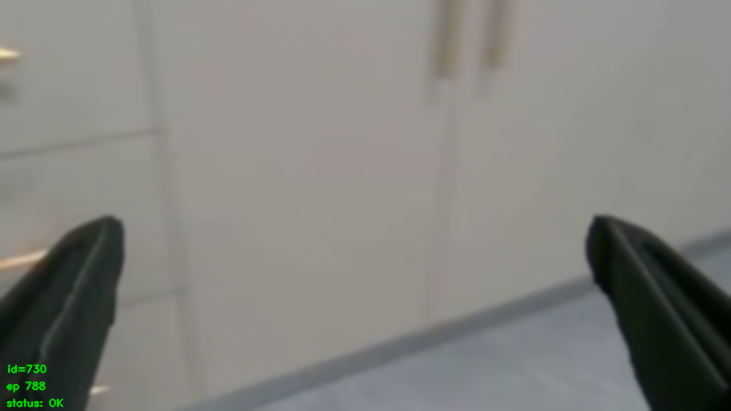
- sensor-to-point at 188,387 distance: 37.7 in
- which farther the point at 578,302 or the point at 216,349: the point at 578,302
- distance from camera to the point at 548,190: 46.0 in
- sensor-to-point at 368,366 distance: 43.8 in
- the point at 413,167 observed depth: 37.9 in
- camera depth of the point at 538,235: 48.4 in
